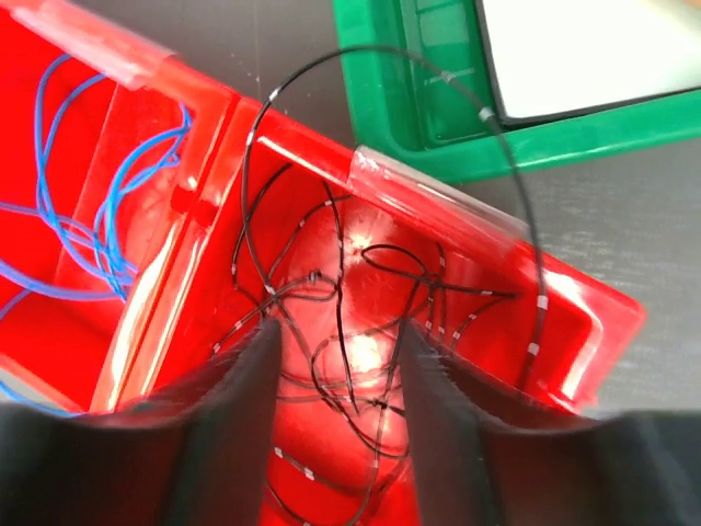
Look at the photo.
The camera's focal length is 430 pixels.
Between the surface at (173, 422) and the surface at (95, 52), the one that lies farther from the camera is the surface at (95, 52).
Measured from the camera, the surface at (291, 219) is 8 inches away.
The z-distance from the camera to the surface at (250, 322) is 8 inches.
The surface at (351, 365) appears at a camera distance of 8 inches.
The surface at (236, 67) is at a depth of 8 inches.
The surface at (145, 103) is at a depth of 8 inches.
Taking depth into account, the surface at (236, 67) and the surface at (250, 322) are 5 inches apart.
